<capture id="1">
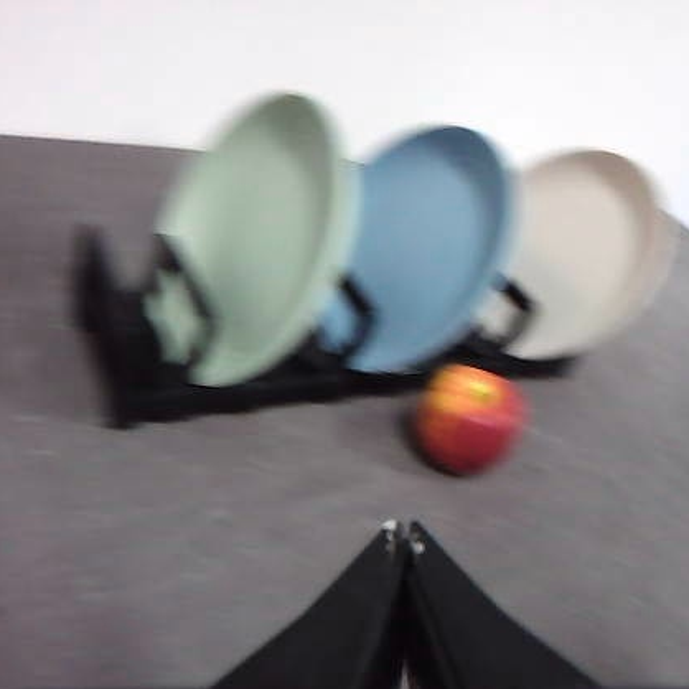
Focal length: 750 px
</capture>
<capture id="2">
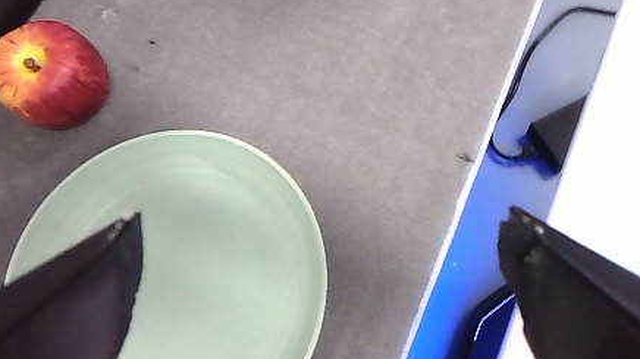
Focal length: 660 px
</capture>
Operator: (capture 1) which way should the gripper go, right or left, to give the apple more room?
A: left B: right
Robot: A
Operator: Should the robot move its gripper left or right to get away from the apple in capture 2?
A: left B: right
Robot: B
